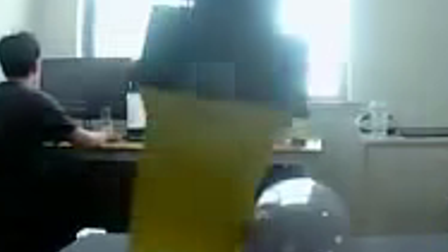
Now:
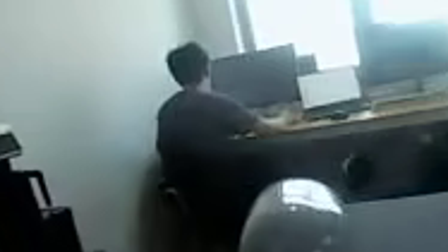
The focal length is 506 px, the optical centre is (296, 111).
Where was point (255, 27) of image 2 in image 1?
[97, 34]
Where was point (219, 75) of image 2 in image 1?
[49, 75]
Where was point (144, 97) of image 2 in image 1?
out of view
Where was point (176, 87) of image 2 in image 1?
[0, 77]
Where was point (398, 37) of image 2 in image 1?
hidden
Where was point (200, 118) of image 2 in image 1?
[18, 116]
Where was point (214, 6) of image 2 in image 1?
[63, 3]
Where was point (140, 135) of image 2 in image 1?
out of view
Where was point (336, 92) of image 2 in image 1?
hidden
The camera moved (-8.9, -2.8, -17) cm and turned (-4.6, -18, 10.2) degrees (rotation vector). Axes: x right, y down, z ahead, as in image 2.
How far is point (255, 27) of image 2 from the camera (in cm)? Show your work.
In image 1: (97, 34)
Lens distortion: too large to triangulate
Depth ~ 334.3 cm
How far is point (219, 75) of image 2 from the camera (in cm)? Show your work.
In image 1: (49, 75)
Lens distortion: too large to triangulate
Depth ~ 293.8 cm
